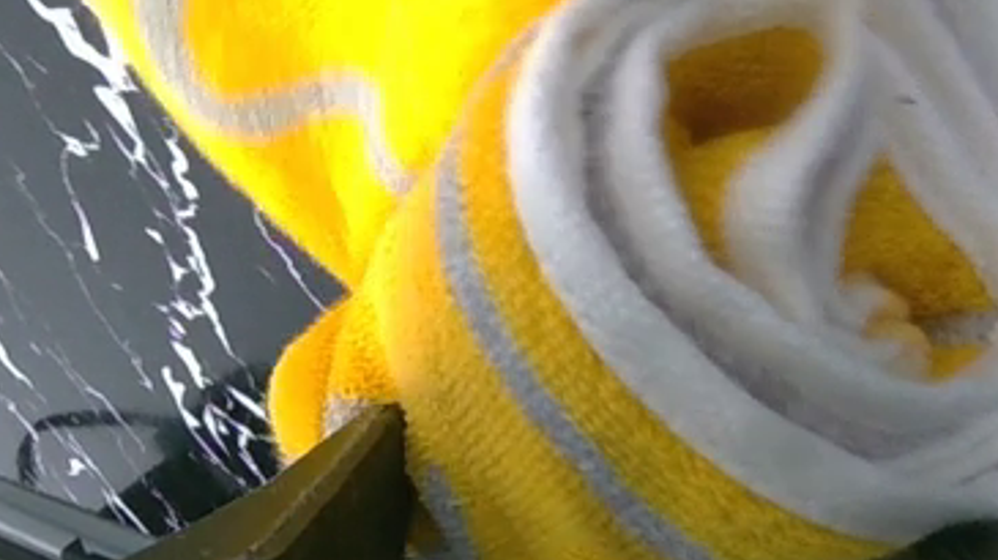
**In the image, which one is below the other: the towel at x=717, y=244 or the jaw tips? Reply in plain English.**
In the image, the jaw tips are below the towel at x=717, y=244.

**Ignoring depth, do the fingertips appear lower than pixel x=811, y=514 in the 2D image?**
No.

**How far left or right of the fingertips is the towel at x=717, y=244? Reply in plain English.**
For the towel: 1cm right.

